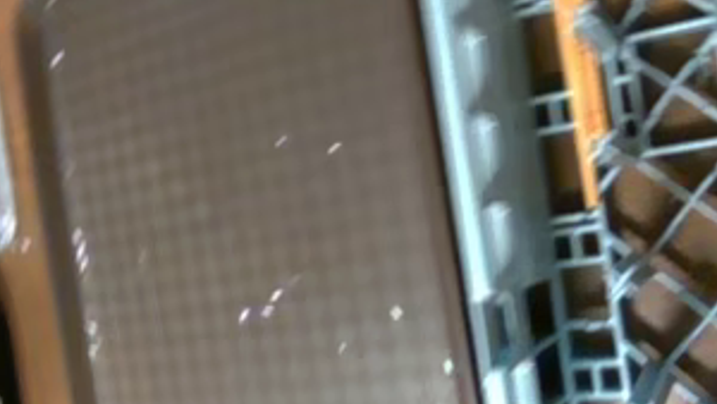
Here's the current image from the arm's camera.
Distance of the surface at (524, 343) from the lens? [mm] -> Around 342 millimeters.
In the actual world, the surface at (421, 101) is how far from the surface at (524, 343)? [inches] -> They're about 6.0 inches apart.
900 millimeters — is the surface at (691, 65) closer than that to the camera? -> Yep.
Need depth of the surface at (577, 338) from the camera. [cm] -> That's 39.0 centimeters.
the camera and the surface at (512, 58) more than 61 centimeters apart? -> Nope.
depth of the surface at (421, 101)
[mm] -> Its depth is about 431 millimeters.
